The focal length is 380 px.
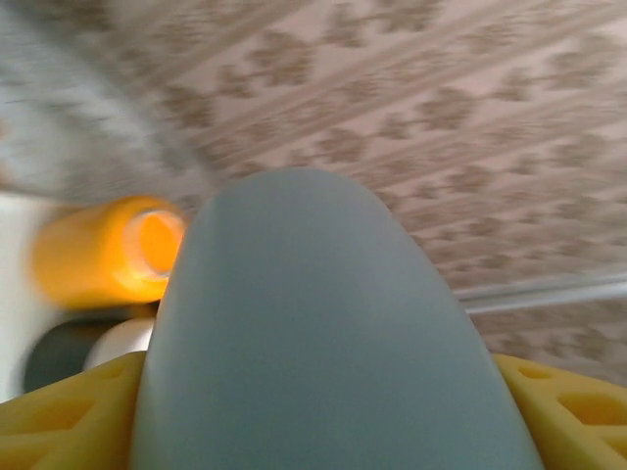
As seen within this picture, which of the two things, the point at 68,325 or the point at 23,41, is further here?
the point at 23,41

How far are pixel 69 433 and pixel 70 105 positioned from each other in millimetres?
372

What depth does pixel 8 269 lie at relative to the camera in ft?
0.895

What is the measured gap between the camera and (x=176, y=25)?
0.365m

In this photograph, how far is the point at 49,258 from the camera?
0.271 meters

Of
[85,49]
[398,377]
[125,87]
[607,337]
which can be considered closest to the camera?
[398,377]

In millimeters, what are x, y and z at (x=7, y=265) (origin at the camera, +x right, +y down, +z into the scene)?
(-224, 22, 274)

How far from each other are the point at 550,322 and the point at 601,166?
41.5 centimetres

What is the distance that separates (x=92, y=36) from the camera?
0.378 metres

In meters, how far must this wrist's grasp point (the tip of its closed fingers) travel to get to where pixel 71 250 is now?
0.239

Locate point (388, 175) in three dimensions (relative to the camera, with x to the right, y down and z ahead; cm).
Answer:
(10.2, -8.5, 54.4)

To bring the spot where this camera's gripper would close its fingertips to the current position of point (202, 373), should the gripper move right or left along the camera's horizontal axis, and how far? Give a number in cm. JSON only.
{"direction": "left", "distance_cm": 2.1}

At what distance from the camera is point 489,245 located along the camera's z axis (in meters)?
0.699

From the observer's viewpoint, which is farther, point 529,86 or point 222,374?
point 529,86

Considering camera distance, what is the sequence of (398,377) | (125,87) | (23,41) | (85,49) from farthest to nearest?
(125,87), (85,49), (23,41), (398,377)

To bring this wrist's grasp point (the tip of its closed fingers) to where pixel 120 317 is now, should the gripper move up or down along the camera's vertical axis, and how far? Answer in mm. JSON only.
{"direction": "down", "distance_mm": 27}

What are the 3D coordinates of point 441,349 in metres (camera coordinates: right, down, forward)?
(0.022, 0.020, 0.067)

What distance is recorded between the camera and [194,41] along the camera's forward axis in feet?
1.242

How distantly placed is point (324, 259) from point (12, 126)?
34.1cm

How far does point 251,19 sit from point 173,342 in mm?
364

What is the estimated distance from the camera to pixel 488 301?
86.4 centimetres

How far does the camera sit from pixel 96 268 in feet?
0.821

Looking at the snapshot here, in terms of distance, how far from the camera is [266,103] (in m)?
0.441

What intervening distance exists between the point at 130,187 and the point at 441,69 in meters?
0.343

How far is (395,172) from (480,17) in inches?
8.88

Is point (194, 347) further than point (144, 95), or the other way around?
point (144, 95)

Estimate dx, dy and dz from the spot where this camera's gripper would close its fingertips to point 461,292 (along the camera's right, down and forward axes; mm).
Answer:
(335, 97, 790)
